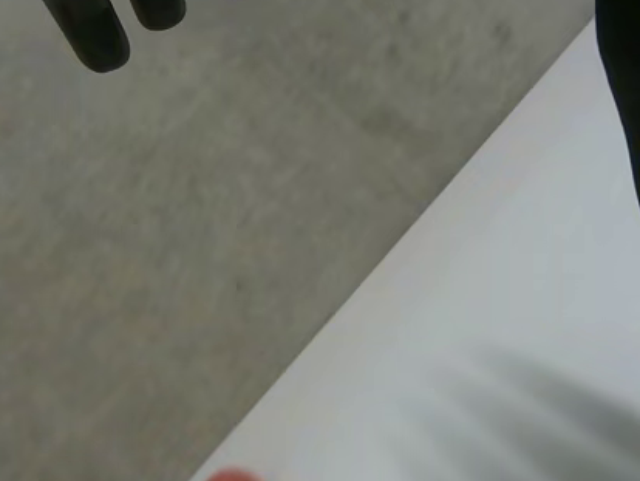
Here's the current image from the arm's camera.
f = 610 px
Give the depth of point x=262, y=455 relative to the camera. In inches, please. 21.5
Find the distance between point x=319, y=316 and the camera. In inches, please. 26.6
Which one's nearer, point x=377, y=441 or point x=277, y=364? point x=377, y=441
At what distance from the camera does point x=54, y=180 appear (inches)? 24.0
